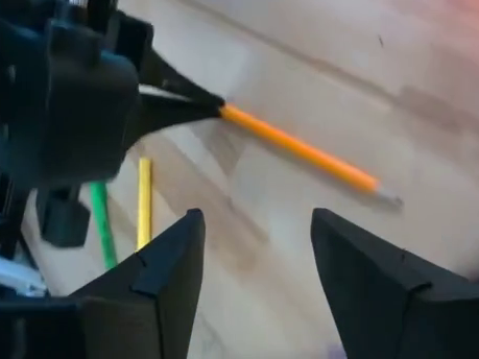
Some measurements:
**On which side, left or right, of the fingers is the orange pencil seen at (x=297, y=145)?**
right

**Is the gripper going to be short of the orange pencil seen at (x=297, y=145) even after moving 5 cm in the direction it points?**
yep

